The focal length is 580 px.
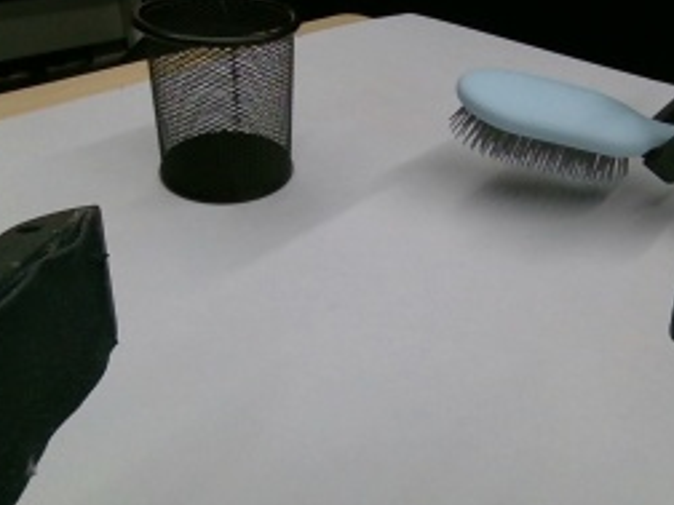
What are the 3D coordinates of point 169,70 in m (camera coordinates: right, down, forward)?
(-0.086, -0.094, 0.297)

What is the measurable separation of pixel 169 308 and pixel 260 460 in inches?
3.65

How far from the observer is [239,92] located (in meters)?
0.303

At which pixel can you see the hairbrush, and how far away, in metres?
(568, 124), 0.318 metres

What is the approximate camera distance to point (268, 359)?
24.9 centimetres

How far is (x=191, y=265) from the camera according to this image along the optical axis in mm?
297

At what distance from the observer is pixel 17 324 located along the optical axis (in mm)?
70

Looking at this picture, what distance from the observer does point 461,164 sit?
397mm

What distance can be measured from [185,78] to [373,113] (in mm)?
195

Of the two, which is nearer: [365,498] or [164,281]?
[365,498]

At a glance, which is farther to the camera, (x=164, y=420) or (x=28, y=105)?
(x=28, y=105)

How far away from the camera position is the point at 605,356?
0.257m

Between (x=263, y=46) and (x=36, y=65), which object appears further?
(x=36, y=65)

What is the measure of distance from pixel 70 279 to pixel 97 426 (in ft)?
0.528

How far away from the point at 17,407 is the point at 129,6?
187.2 centimetres

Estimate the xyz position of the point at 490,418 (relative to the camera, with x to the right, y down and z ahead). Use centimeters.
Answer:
(6.1, 6.5, 22.9)

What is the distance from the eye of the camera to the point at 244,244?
1.025 feet

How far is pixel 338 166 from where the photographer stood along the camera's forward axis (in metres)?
0.385

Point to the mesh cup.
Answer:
[223, 94]
